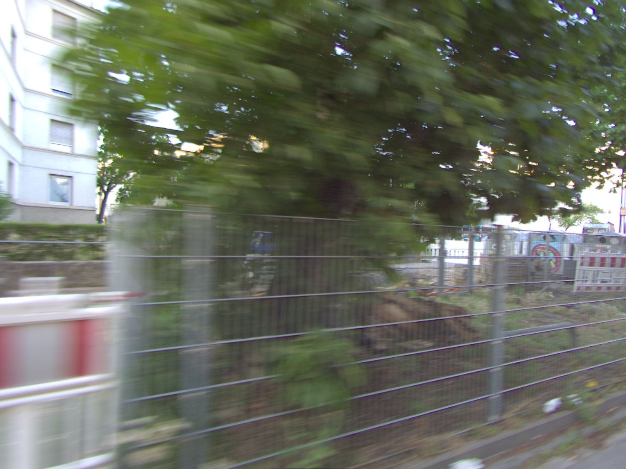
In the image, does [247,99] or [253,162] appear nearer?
[247,99]

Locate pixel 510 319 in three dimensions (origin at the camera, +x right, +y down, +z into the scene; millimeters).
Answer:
(3078, 1277, 5975)

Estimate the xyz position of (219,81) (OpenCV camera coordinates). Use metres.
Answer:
(-0.36, -0.56, 1.48)

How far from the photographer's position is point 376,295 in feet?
14.3

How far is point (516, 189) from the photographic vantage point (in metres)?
2.94

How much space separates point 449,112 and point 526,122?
74 cm

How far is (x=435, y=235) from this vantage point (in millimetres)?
2685

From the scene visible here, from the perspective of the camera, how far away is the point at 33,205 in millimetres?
21551

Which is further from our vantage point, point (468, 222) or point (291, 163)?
point (468, 222)

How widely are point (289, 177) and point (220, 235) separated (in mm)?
530

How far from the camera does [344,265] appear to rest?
2.32 m

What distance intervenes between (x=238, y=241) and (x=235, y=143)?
531 millimetres

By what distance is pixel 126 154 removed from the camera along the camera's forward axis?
247cm

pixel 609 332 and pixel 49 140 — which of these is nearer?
pixel 609 332

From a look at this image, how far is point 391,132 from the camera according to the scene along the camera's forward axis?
2.58m

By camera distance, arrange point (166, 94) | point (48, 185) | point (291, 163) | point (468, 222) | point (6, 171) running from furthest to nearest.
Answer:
point (48, 185)
point (6, 171)
point (468, 222)
point (291, 163)
point (166, 94)

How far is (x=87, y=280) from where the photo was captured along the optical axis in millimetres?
7356

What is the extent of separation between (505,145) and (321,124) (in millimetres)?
1447

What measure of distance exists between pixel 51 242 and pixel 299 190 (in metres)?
7.01

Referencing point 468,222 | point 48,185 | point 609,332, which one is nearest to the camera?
point 468,222

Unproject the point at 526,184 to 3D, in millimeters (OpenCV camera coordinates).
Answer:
(1669, -373, 3006)

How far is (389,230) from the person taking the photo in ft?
6.98

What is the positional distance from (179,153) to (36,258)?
674 cm
